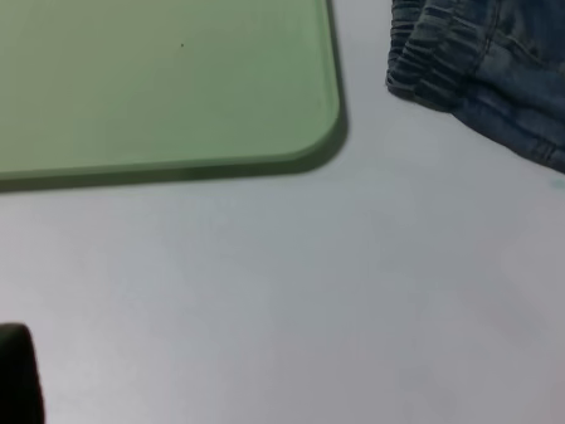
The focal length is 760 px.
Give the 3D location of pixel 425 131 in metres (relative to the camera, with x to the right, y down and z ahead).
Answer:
(0.069, -0.039, 0.365)

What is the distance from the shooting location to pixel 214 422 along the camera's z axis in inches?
11.91

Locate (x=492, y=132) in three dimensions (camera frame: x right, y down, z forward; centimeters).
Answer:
(10.3, -3.9, 37.0)

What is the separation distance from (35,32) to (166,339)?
6.64 inches

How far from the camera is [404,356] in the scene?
1.029 feet

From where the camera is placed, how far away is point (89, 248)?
1.096 ft

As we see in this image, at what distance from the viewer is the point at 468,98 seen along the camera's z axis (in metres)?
0.375

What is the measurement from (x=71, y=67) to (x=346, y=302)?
0.567 feet

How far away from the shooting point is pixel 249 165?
0.349 m

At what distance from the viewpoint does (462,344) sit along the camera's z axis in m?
0.316

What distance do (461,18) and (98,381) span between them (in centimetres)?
24.6

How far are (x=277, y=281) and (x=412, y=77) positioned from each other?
12.6 centimetres

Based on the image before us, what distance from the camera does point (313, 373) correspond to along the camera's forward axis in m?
0.311

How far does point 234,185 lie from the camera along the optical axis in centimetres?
34.7

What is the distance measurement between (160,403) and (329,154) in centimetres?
13.1

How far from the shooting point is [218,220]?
34.0cm

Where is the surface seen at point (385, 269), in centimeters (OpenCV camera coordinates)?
(4.5, 2.5, 33.0)

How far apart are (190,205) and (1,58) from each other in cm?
12.0
